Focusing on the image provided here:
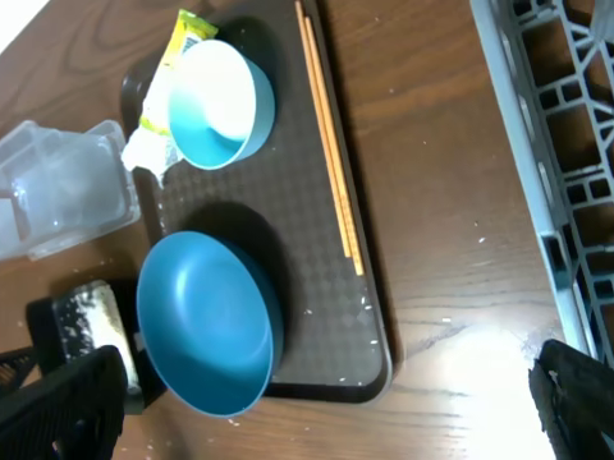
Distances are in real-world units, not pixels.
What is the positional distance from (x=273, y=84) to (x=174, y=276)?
0.25 metres

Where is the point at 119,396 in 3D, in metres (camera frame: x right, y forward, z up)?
(-0.042, 0.094, -0.038)

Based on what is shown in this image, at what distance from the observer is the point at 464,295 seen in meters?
0.34

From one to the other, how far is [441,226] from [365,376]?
0.542 ft

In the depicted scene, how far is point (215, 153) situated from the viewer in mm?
438

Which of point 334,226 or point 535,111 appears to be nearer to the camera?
point 535,111

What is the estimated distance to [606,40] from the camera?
244mm

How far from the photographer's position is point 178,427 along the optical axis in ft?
1.89

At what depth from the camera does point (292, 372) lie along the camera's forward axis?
17.60 inches

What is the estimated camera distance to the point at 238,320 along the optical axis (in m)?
0.48

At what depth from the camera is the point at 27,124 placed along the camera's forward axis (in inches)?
19.06

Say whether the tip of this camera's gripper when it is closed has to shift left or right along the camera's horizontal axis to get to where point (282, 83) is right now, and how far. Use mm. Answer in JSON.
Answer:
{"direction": "left", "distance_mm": 27}

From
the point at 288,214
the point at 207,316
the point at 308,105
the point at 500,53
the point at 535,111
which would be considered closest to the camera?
the point at 500,53

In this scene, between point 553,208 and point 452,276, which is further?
point 452,276

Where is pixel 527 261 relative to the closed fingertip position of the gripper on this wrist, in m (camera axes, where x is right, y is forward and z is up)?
(0.164, 0.213, 0.011)

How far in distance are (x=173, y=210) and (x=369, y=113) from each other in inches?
10.95

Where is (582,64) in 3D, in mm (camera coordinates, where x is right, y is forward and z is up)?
(178, 258, 107)

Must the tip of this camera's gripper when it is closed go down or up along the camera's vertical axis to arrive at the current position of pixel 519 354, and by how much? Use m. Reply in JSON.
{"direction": "down", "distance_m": 0.064}

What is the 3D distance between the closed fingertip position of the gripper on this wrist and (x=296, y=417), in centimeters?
40.0

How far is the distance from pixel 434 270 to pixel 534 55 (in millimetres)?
177

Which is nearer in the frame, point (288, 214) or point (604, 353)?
point (604, 353)

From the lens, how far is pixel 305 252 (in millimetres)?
415

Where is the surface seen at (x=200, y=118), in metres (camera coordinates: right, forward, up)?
(-0.115, 0.452, 0.121)

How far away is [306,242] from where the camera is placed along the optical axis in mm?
413

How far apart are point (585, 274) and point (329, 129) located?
0.23m

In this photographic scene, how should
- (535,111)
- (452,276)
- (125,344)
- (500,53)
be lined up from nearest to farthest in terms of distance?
(500,53) → (535,111) → (452,276) → (125,344)

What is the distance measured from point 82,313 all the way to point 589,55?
71.5 centimetres
